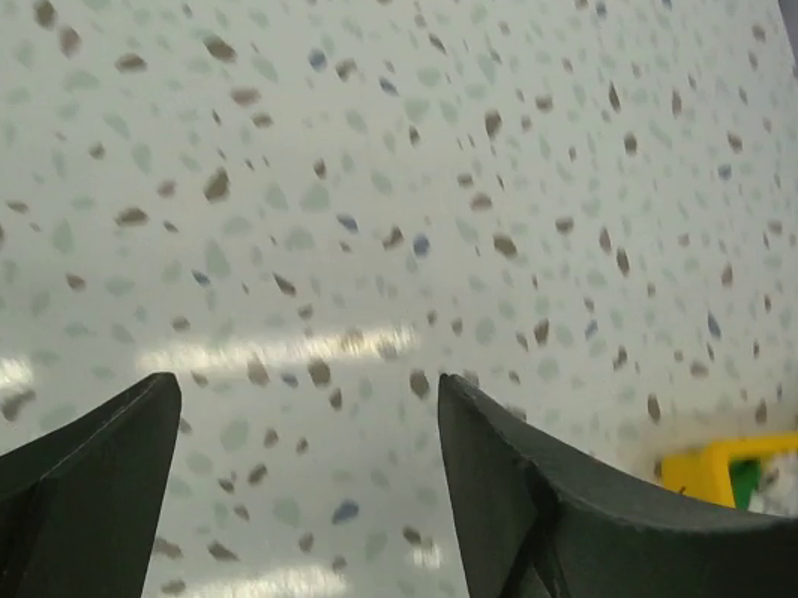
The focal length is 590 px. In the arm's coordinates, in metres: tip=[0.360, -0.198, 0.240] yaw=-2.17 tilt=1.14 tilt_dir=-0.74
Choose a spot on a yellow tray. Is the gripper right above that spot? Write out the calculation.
Yellow tray: at (696, 472)
Where the gripper would land: (211, 427)
Gap right in the image ≈ 0.334 m
Gap up in the image ≈ -0.030 m
Image right, in the arm's axes = (cos(yaw), sin(yaw)) = (cos(-2.17), sin(-2.17)) = (-0.564, -0.826)
Image up, in the arm's axes = (-sin(yaw), cos(yaw)) = (0.826, -0.564)
Move = gap right · image right + gap up · image up = 0.334 · (-0.564, -0.826) + (-0.030) · (0.826, -0.564) = (-0.213, -0.259) m
Goal = tip + move = (0.360, -0.198) + (-0.213, -0.259) = (0.147, -0.457) m
Length of the move = √((-0.213)² + (-0.259)²) = 0.335 m
Lined up (within 0.02 m)? 0.335 ≥ 0.02, so no
